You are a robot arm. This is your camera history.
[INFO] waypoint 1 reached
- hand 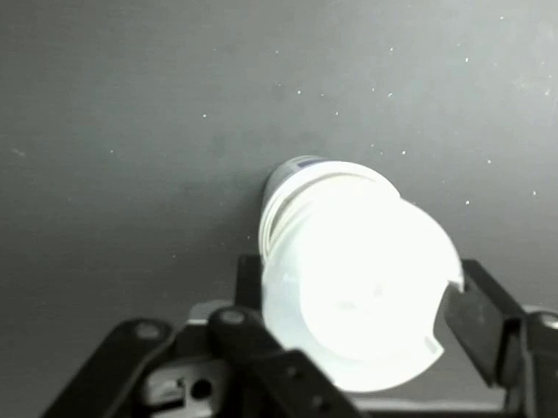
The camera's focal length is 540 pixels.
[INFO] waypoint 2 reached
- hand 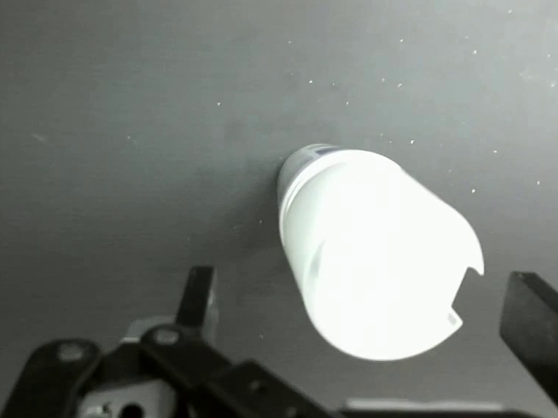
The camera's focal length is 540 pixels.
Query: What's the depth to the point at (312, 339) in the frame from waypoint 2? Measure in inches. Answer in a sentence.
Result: It's roughly 15.8 inches from the lens.
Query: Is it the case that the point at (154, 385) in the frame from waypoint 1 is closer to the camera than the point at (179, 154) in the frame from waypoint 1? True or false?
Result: true
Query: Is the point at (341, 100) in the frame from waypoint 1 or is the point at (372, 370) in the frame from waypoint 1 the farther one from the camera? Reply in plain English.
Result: Looks like the point at (341, 100) in the frame from waypoint 1.
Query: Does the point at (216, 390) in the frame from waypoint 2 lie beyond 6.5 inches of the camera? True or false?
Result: false
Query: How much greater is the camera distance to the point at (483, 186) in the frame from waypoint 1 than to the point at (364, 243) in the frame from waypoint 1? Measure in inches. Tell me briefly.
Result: Close to 7.8 inches.
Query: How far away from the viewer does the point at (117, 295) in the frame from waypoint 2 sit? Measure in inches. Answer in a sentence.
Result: The depth is 15.6 inches.
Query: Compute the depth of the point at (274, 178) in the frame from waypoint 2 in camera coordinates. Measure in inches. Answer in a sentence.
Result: It's roughly 15.1 inches from the lens.
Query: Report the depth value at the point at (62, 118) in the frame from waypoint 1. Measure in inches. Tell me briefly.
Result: 14.3 inches.
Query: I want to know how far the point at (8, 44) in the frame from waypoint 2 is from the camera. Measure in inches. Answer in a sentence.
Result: The point at (8, 44) in the frame from waypoint 2 sits about 14.5 inches away.
